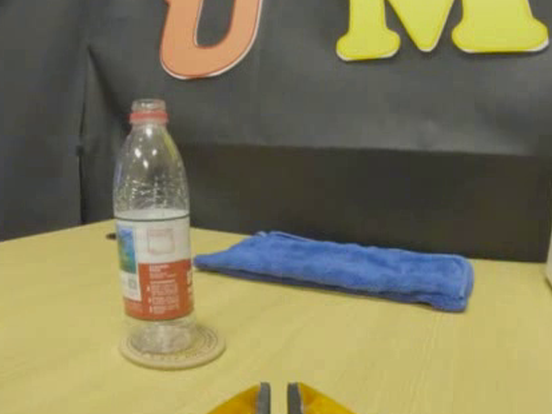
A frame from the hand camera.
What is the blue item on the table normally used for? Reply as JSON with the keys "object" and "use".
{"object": "blue cloth", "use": "wiping or drying surfaces"}
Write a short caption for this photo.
A clear plastic bottle and a folded blue cloth sit on a light wooden table in front of a dark backdrop.
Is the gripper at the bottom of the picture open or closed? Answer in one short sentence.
The gripper looks nearly closed, with only a narrow gap between its fingertips.
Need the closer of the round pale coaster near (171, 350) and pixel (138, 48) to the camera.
round pale coaster near (171, 350)
